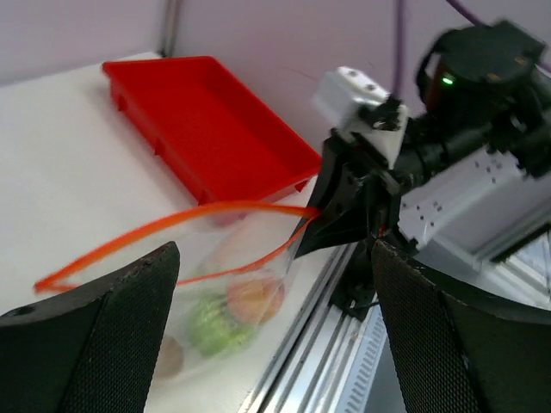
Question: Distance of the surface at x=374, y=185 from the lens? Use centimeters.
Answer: The camera is 25.8 centimeters from the surface at x=374, y=185.

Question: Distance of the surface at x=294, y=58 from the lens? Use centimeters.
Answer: The camera is 81.8 centimeters from the surface at x=294, y=58.

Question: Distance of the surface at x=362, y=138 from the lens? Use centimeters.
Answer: The camera is 24.7 centimeters from the surface at x=362, y=138.

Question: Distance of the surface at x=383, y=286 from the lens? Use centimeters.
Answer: The camera is 13.4 centimeters from the surface at x=383, y=286.

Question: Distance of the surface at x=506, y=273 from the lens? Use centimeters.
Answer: The camera is 86.1 centimeters from the surface at x=506, y=273.

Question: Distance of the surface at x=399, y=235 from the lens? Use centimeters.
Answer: The camera is 54.6 centimeters from the surface at x=399, y=235.

